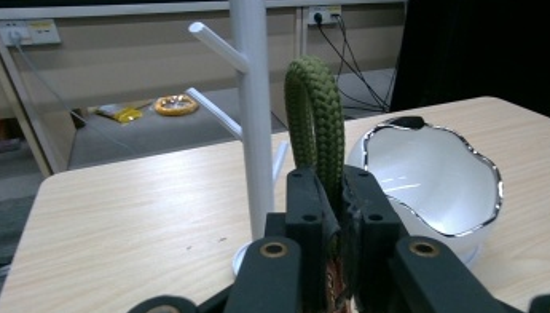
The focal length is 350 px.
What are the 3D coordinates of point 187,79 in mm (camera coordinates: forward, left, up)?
(1605, 391, 347)

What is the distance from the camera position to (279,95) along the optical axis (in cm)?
214.7

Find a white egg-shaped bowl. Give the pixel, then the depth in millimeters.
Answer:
(431, 176), 341 millimeters

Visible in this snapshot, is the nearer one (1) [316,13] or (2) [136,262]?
(2) [136,262]

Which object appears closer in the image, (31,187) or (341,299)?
(341,299)

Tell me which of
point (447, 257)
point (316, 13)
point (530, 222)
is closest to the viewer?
point (447, 257)

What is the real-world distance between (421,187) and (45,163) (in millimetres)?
1586

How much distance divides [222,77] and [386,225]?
166.4 centimetres

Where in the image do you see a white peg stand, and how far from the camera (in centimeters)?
(251, 98), 21.5 centimeters

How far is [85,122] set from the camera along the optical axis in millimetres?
1982

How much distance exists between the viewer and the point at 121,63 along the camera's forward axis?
1453 mm

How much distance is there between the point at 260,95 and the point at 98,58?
4.636 ft

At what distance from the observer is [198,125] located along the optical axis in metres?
2.069

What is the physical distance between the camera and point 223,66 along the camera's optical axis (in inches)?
64.60

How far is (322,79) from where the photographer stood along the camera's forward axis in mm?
93

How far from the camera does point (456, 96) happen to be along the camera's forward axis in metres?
1.443

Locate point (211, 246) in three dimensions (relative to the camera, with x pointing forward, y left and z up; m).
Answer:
(0.342, 0.062, -0.089)

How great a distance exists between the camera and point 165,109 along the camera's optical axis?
7.197 feet

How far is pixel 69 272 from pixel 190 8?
123.9cm
